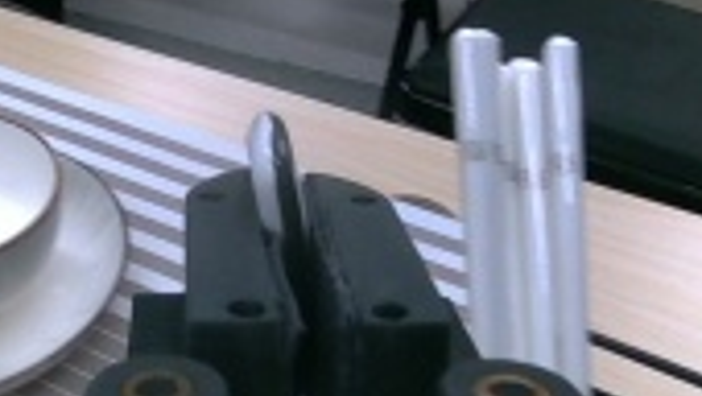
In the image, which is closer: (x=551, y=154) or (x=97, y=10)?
(x=551, y=154)

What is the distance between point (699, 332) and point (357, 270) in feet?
1.34

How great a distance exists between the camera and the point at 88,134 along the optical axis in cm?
52.9

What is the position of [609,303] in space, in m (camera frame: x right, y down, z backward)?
(0.123, 0.051, -0.466)

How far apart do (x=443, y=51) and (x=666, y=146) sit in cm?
28.0

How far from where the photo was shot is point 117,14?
198.6 cm

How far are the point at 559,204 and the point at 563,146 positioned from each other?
0.048ft

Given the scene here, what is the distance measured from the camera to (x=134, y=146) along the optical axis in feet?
1.72

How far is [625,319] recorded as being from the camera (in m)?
0.46

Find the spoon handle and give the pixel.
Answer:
[274,171]

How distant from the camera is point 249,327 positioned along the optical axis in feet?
0.26

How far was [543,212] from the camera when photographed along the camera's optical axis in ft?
0.77

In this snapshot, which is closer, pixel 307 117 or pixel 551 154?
pixel 551 154

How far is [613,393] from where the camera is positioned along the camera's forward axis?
0.42 m

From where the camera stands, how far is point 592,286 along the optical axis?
0.47 meters

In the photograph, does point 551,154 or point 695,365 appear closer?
point 551,154

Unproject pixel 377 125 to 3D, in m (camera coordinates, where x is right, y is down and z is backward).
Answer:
(0.014, -0.045, -0.566)

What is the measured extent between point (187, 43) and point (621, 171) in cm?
114.6
